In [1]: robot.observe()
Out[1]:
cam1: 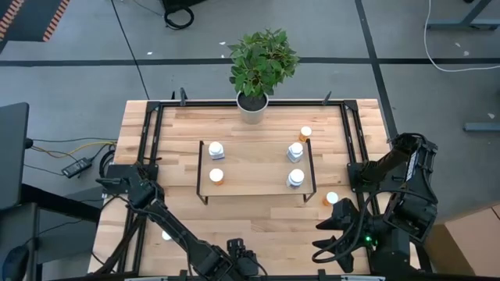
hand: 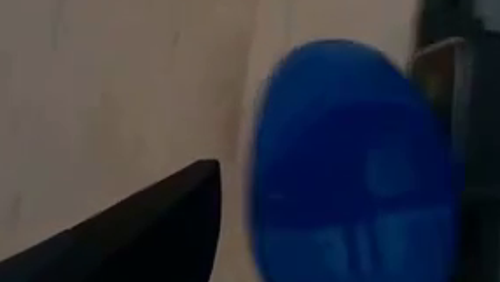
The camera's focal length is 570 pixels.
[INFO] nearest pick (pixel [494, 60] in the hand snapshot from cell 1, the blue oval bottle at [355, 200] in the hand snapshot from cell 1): the blue oval bottle at [355, 200] in the hand snapshot from cell 1
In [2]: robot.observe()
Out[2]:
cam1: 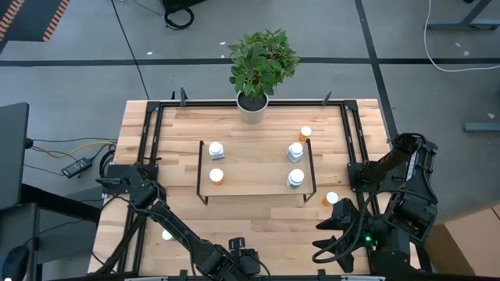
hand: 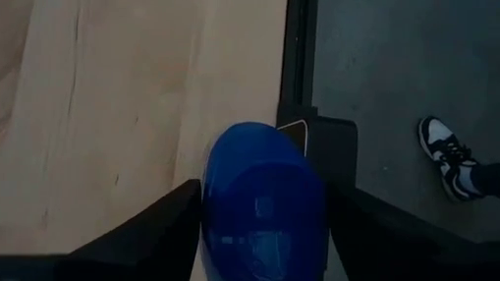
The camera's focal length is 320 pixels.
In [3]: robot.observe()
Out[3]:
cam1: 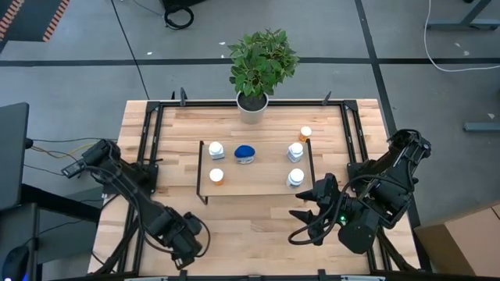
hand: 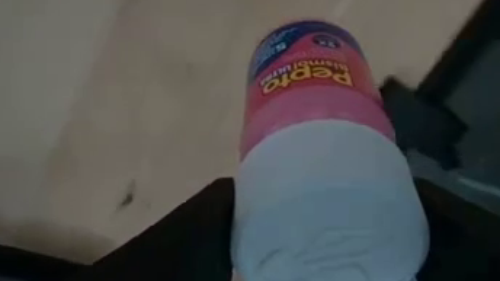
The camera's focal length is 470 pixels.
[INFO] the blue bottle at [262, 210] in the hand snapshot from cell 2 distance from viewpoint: 94 millimeters
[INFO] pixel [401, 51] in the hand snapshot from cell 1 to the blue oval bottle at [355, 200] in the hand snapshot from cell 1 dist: 101 millimeters
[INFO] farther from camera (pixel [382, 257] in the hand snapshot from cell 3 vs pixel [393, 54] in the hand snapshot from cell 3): pixel [393, 54] in the hand snapshot from cell 3
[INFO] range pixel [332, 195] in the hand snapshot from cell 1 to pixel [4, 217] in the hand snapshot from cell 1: 128 millimeters
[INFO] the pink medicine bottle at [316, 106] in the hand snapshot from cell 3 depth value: 95 millimeters
